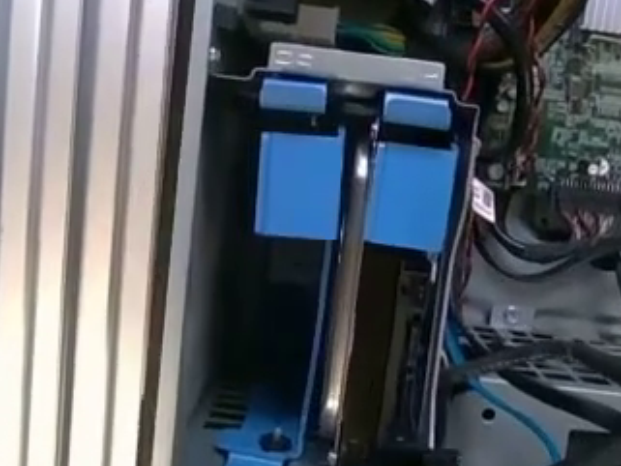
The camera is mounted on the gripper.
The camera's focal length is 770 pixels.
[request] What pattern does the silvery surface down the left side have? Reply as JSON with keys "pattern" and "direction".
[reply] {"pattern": "ridged stripes", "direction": "roughly vertical"}
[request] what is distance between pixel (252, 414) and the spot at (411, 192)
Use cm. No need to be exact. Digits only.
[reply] 11
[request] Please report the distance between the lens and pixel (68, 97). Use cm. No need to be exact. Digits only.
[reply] 35
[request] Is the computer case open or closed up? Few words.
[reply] Open, internals exposed
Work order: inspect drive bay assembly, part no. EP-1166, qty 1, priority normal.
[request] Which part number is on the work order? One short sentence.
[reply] The part number is EP-1166.
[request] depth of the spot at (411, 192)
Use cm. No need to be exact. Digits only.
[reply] 20
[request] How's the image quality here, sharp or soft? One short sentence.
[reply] The image is a bit soft and grainy, with fine detail smeared.
